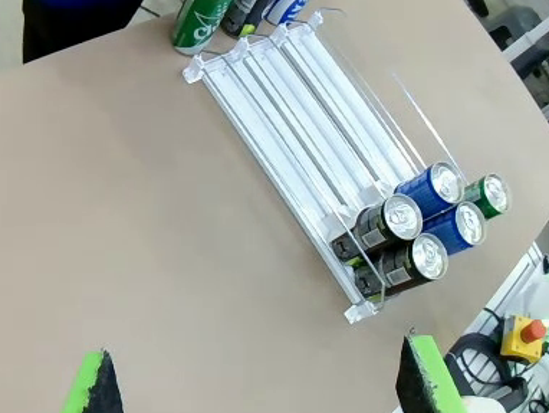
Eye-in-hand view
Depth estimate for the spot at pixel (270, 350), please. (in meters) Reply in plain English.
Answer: The spot at pixel (270, 350) has a depth from the camera of 0.571m.
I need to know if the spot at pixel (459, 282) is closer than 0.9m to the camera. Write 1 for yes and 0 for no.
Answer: 1
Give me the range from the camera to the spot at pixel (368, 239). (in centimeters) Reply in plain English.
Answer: The range from the camera to the spot at pixel (368, 239) is 57.2cm.
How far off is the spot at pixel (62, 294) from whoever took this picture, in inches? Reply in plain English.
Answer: Measured from the camera, the spot at pixel (62, 294) is 19.3in away.
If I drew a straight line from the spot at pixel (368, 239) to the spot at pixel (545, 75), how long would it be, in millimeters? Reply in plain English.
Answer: The straight-line distance between the spot at pixel (368, 239) and the spot at pixel (545, 75) is 2935mm.
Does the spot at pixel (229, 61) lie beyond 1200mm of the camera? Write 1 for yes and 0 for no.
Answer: 0
